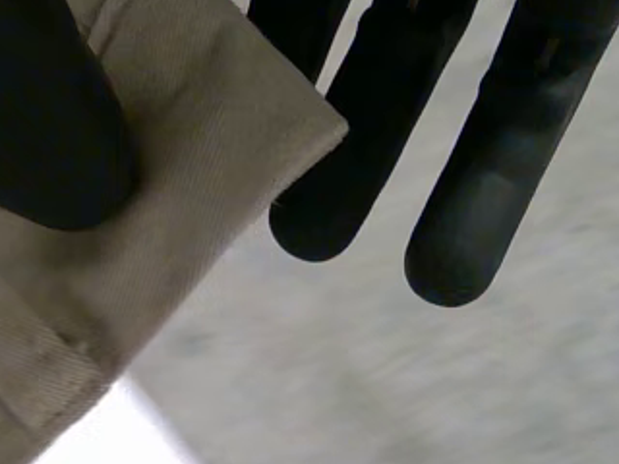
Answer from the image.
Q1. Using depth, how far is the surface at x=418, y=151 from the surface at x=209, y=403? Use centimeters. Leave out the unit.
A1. 27.6

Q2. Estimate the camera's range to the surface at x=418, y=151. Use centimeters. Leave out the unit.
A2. 61.3

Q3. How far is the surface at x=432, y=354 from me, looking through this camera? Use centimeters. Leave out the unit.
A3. 61.5

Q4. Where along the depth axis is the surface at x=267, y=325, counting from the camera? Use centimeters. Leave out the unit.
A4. 64.4

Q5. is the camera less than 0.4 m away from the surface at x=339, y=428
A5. No

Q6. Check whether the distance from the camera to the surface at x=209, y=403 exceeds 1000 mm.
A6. No

